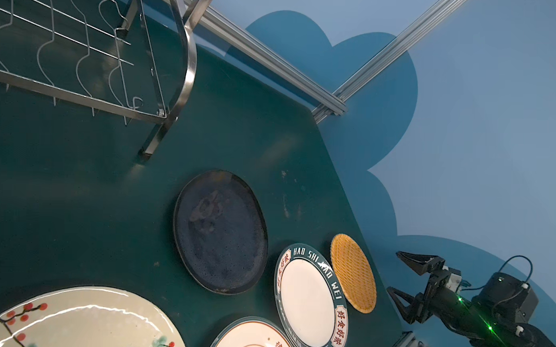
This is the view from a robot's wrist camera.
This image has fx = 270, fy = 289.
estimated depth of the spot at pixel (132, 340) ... 0.246 m
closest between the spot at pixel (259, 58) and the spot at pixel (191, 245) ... the spot at pixel (191, 245)
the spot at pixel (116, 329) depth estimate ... 0.241 m
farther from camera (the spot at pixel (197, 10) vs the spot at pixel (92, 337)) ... the spot at pixel (197, 10)
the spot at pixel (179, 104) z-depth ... 0.319 m
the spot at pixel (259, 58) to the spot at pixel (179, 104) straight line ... 0.395 m
